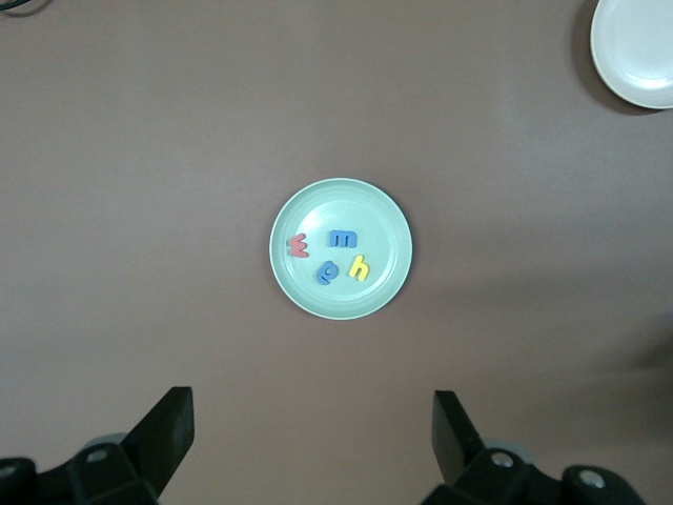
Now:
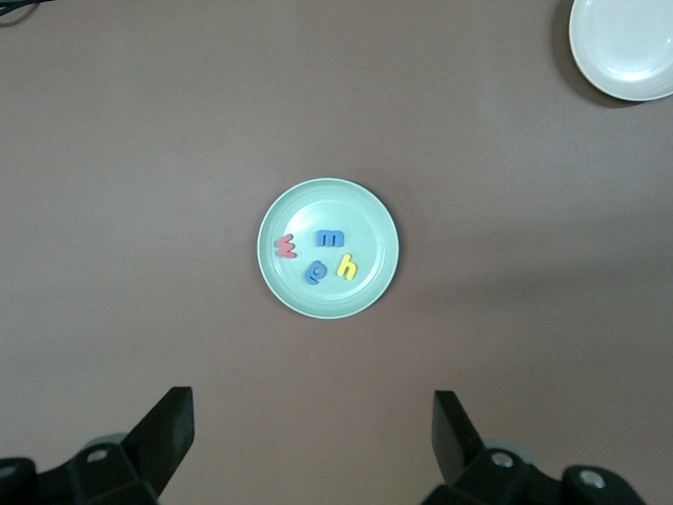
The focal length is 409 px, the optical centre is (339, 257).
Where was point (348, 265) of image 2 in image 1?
[360, 266]
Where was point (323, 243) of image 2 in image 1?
[336, 243]
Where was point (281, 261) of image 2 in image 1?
[293, 260]
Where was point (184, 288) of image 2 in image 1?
[194, 285]
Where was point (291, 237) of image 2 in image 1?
[304, 236]
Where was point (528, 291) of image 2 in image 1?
[540, 297]
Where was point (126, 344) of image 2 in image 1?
[134, 340]
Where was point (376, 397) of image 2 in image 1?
[385, 399]
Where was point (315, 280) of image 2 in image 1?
[327, 280]
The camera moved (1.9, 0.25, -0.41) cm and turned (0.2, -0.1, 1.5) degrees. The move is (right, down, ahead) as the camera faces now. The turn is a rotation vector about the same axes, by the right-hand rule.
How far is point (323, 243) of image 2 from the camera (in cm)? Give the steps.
In image 1: (336, 243)
Lens distortion: small
With the camera's turn undone = (336, 243) rotated by (-0.2, 0.1, -1.5) degrees = (336, 245)
Parallax in x = 336 - 323 = 13 px
Pixels from centre = 336 - 339 = -3 px
Depth = (focal length * move right - pixels from centre * move ahead) / parallax = (409 * 1.9 - (-3) * (-0.41)) / 13 = (777.1 - 1.23) / 13 = 775.87 / 13 = 59.7 cm
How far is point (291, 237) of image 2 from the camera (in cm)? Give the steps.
In image 1: (304, 236)
Lens distortion: small
With the camera's turn undone = (304, 236) rotated by (-0.2, 0.1, -1.5) degrees = (304, 238)
Parallax in x = 304 - 291 = 13 px
Pixels from centre = 304 - 339 = -35 px
Depth = (focal length * move right - pixels from centre * move ahead) / parallax = (409 * 1.9 - (-35) * (-0.41)) / 13 = (777.1 - 14.35) / 13 = 762.75 / 13 = 58.7 cm
